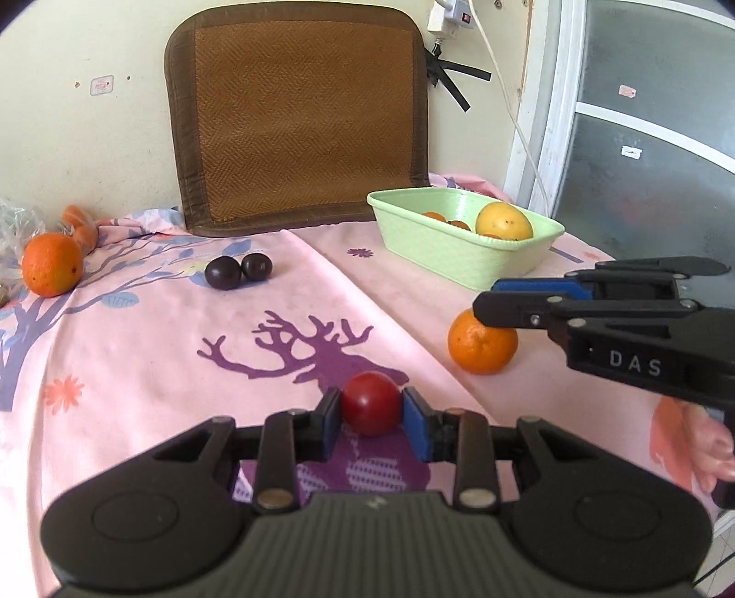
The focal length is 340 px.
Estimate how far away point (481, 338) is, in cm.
18.3
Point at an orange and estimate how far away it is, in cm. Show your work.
Position in the image: (483, 343)
Edges: (448, 330), (511, 360)
Apparent span = sqrt((511 - 448)**2 + (360 - 330)**2) = 70 px
Actual span ~ 4.1 cm
Depth = focal length * actual span / apparent span = 340 * 4.1 / 70 = 19.9 cm
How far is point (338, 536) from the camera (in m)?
0.05
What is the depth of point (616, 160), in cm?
46.2
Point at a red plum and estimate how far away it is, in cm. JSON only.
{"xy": [371, 408], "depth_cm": 14.1}
